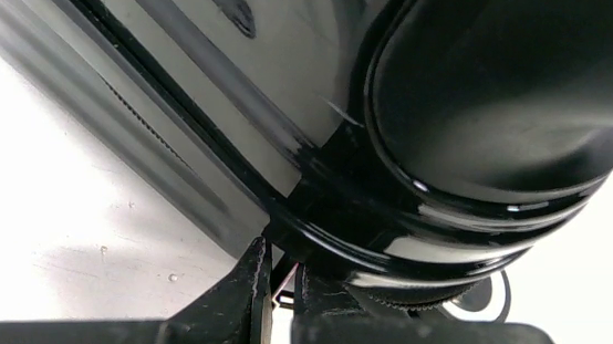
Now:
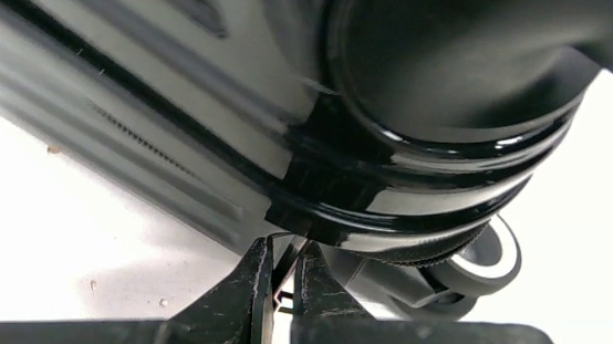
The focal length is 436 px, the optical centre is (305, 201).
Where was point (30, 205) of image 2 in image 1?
[45, 156]
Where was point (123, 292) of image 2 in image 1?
[132, 259]
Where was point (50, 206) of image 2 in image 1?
[65, 160]
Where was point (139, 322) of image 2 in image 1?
on the gripper
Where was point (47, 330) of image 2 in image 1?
on the gripper
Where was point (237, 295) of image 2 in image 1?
on the gripper
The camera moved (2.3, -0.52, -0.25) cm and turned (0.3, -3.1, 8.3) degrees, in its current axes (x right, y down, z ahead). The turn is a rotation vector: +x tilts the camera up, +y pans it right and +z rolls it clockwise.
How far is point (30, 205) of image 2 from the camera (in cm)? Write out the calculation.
Same point in image 1: (45, 156)
Lens distortion: small
With the camera's turn undone = (45, 156) rotated by (-0.3, 3.1, -8.3) degrees = (73, 195)
Parallax in x = 73 - 30 = 43 px
Pixels from centre = 73 - 305 = -232 px
Depth = (focal length × move right - pixels from centre × move ahead) / parallax = (436 × 2.3 - (-232) × (-0.25)) / 43 = (1002.8 - 58) / 43 = 944.8 / 43 = 22.0 cm
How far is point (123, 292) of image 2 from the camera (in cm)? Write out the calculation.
Same point in image 1: (132, 259)
Lens distortion: small
With the camera's turn undone = (132, 259) rotated by (-0.3, 3.1, -8.3) degrees = (169, 282)
Parallax in x = 169 - 123 = 46 px
Pixels from centre = 169 - 305 = -136 px
Depth = (focal length × move right - pixels from centre × move ahead) / parallax = (436 × 2.3 - (-136) × (-0.25)) / 46 = (1002.8 - 34) / 46 = 968.8 / 46 = 21.1 cm
